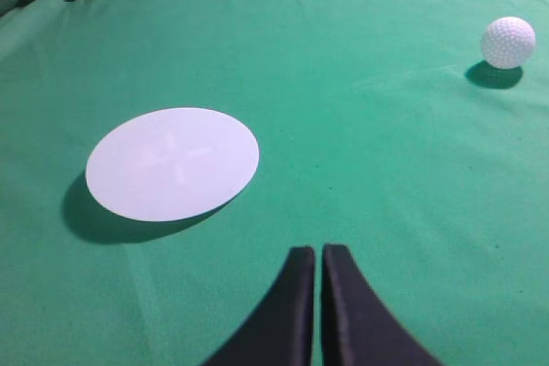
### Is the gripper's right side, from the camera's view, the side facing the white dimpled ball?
Yes.

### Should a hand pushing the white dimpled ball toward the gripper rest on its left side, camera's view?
No.

